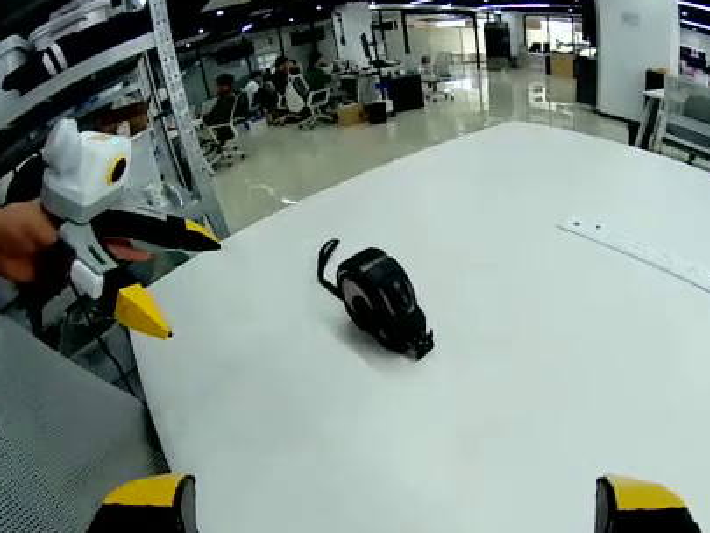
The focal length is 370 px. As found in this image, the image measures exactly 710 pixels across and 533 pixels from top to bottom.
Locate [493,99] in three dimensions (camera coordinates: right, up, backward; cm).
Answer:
(199.7, 256.5, -491.7)

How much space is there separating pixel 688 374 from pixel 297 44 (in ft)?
23.405

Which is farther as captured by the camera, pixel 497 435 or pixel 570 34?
pixel 570 34

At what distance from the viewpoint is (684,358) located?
0.254 m

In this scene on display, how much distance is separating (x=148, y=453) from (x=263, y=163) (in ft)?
14.101

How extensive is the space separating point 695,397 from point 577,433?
13.7 centimetres

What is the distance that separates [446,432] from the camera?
268 millimetres

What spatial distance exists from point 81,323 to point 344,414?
1488 mm

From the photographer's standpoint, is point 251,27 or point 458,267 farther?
point 251,27

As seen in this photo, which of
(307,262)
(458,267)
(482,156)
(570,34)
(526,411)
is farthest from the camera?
(570,34)

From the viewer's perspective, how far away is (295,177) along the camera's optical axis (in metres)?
3.533

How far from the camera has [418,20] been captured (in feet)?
18.344

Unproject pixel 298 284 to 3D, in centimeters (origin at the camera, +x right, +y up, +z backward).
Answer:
(-7.4, -2.3, -48.7)

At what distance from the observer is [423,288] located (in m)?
0.430

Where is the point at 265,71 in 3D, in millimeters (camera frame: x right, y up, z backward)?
(-1598, 3434, -5754)

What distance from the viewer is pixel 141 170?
1.111 meters

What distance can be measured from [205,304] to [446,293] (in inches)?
12.87

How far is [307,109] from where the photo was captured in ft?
17.967

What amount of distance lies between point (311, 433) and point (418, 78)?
18.583 ft

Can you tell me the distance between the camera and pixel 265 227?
2.194 ft

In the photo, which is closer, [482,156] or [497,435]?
[497,435]

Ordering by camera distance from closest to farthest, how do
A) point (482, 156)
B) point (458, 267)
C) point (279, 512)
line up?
point (279, 512) → point (458, 267) → point (482, 156)

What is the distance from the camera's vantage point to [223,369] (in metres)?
0.381
